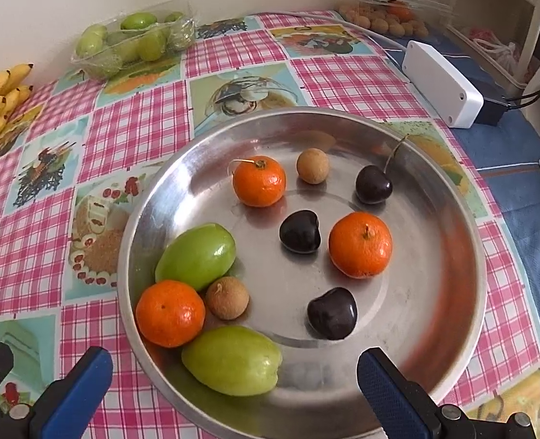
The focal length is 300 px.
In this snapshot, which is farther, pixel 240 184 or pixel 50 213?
pixel 50 213

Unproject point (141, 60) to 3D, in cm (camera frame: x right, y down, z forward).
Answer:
(-17.3, -23.7, 35.6)

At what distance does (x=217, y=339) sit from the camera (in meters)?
0.14

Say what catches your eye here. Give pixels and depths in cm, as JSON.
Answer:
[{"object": "white box", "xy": [444, 84], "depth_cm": 25.1}, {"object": "round steel plate", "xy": [463, 308], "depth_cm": 14.8}]

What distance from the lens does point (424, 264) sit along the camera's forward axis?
0.19 metres

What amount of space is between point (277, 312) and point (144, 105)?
0.888 ft

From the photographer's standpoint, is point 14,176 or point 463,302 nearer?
point 463,302

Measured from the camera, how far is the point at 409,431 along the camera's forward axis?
0.06 meters

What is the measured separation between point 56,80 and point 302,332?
22.96 inches

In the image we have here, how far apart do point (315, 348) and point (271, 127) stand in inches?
6.48

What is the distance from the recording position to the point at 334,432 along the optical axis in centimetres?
12.0

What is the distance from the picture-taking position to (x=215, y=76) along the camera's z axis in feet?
1.03

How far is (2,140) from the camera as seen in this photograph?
1.085ft

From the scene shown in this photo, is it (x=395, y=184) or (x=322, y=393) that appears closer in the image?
(x=322, y=393)

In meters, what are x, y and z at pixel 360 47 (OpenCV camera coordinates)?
(0.127, -0.234, 0.340)

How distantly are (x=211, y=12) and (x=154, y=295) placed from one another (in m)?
0.48

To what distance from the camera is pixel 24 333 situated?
0.562 ft

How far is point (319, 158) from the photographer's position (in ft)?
0.69
